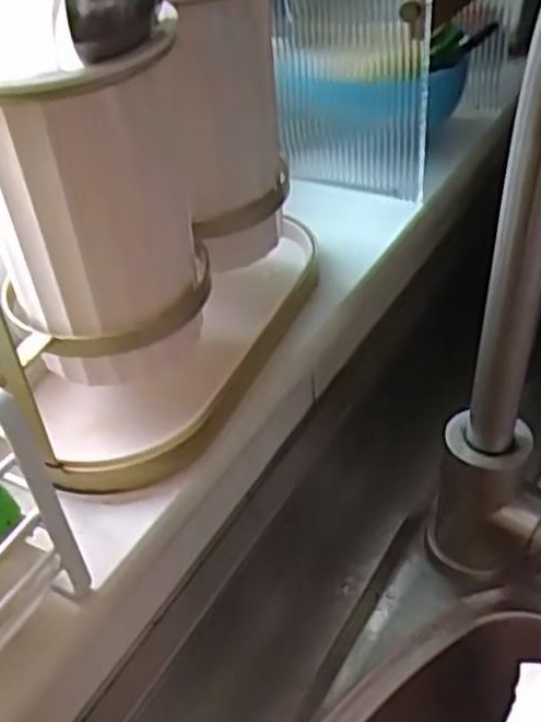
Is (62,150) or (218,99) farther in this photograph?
(218,99)

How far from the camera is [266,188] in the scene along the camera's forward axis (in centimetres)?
37.9

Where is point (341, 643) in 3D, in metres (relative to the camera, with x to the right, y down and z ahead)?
(0.041, 0.162, 0.445)

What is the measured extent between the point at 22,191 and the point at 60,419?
11.7 cm

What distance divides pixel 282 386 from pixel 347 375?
144mm

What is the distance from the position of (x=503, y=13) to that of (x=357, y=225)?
0.200 meters

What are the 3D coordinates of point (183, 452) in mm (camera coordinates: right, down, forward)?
(-38, 40, 340)

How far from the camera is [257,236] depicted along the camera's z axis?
382mm

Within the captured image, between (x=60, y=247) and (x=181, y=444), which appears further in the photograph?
(x=181, y=444)

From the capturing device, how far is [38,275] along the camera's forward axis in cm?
29.8

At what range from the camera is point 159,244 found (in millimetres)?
309

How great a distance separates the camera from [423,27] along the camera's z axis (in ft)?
1.421

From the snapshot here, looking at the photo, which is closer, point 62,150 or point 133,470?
point 62,150

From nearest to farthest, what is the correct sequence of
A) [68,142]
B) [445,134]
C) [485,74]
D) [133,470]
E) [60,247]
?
[68,142] → [60,247] → [133,470] → [445,134] → [485,74]

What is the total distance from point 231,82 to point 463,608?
0.316 m

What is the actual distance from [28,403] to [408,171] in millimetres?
304

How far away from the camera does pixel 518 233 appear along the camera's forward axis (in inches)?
13.50

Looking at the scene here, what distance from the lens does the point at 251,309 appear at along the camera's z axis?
0.423 meters

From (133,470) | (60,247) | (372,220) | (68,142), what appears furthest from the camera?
(372,220)

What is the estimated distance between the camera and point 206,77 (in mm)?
325

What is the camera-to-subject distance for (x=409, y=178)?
1.653ft

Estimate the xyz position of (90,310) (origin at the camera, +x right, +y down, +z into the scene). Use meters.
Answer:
(-0.069, -0.019, 0.303)
